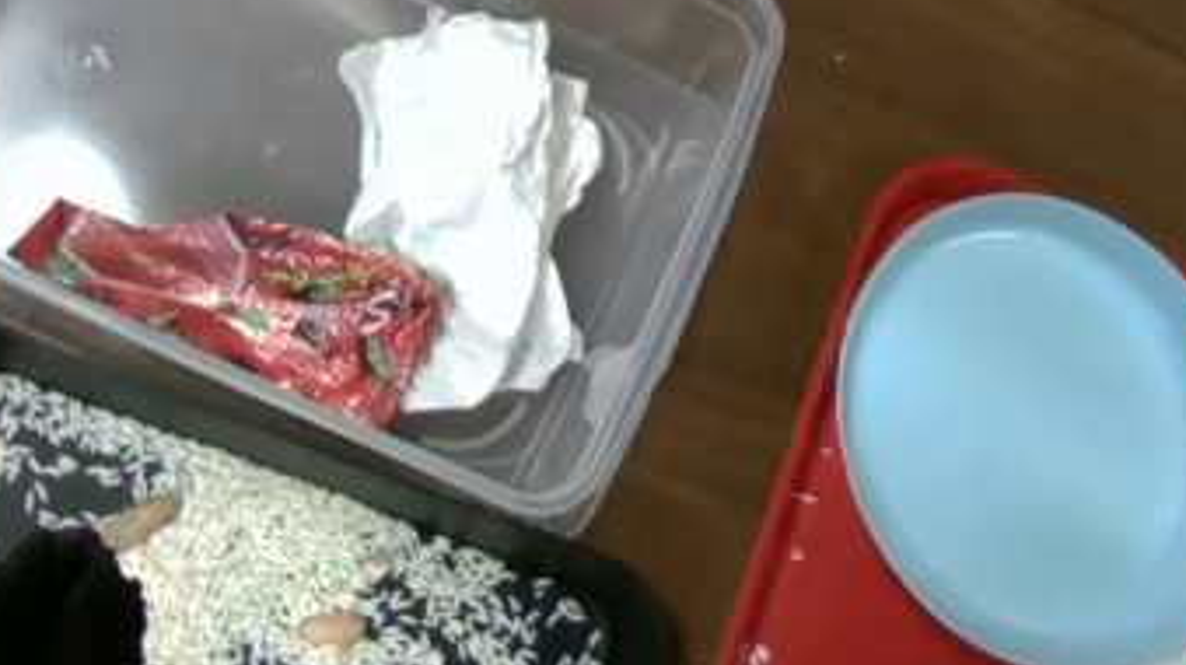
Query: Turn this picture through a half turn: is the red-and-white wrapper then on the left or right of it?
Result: Right
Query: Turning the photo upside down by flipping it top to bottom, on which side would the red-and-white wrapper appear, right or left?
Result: Left
